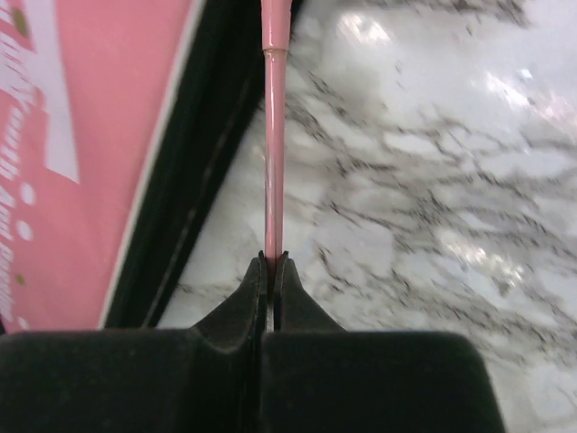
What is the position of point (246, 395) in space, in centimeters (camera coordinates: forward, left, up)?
(5.8, 0.7, -2.9)

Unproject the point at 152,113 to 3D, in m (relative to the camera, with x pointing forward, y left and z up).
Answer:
(0.162, 0.062, 0.046)

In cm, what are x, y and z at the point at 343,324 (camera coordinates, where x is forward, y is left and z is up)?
(21.1, -3.3, -6.4)

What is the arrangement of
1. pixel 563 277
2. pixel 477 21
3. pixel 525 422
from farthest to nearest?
pixel 525 422
pixel 563 277
pixel 477 21

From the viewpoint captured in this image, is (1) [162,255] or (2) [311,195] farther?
(1) [162,255]

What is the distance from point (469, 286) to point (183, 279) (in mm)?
170

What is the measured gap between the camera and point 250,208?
0.200 metres

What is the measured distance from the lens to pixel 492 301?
18.0 cm

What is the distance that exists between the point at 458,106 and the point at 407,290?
3.77 inches

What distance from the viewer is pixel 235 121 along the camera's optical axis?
0.179m

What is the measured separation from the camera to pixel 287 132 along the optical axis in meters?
0.178

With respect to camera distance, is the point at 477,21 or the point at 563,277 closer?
the point at 477,21

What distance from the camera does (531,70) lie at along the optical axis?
14.0 centimetres

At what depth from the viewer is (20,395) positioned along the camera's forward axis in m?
0.030

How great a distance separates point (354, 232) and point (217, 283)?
95 millimetres

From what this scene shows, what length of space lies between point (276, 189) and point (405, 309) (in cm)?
11.1

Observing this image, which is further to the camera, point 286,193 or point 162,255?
point 162,255

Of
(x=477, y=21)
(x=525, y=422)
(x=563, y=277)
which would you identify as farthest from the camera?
(x=525, y=422)

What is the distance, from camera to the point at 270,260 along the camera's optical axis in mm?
139

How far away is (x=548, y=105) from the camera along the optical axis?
0.143 meters

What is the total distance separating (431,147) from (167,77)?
0.120 m

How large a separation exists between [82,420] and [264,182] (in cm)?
16.6

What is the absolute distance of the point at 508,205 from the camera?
0.161 m
